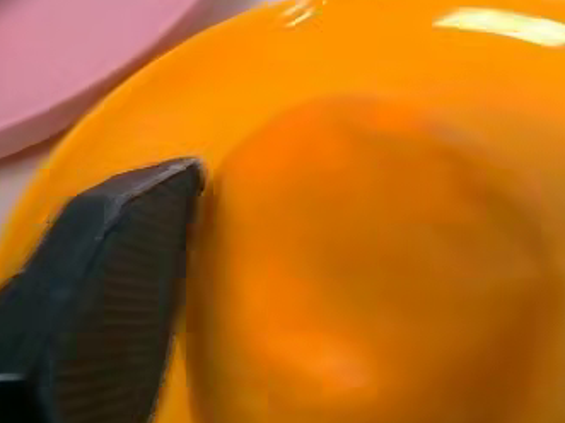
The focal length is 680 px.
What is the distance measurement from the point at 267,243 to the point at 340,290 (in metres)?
0.012

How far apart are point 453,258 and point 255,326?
0.028 meters

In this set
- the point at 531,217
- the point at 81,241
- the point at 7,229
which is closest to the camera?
the point at 81,241

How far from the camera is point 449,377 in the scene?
0.283ft

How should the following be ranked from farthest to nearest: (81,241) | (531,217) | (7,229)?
(7,229) > (531,217) > (81,241)

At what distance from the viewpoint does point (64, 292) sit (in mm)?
66

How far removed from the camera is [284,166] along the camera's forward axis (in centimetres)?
9.9

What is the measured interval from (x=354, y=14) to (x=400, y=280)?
0.131 meters

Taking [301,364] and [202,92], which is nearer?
[301,364]

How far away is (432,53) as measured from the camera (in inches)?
7.62

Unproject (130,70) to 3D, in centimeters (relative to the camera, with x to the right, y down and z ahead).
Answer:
(-4.2, -4.0, 19.1)

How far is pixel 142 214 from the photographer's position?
0.262 feet

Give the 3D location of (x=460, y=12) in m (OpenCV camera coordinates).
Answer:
(0.054, -0.060, 0.196)

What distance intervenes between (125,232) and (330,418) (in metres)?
0.033

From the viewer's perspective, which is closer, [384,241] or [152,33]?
[384,241]

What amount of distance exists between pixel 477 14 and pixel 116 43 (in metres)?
0.112

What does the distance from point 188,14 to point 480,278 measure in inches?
5.79

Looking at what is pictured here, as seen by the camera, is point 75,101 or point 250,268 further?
point 75,101

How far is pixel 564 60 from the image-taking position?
0.184m

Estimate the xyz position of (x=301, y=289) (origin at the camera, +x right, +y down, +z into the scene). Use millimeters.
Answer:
(3, 10, 87)

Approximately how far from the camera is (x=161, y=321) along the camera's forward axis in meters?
0.083

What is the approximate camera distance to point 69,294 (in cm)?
6.6

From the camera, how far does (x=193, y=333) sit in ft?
0.311
